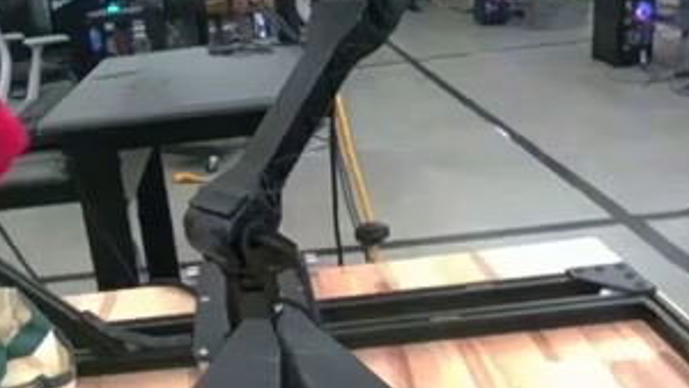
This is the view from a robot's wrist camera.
(1) Give the depth of the point at <497, 115> relative to the camera.
(A) 4.468 metres (B) 2.272 metres (C) 8.790 metres (D) 1.155 metres
Solution: A
(2) Estimate how far from the lens the point at <662, 10> is.
(A) 5.202 metres (B) 3.198 metres
Solution: A
(3) Is the separation between the point at <118, 301> and the camera under 0.4 metres?
(A) Yes (B) No
Solution: B
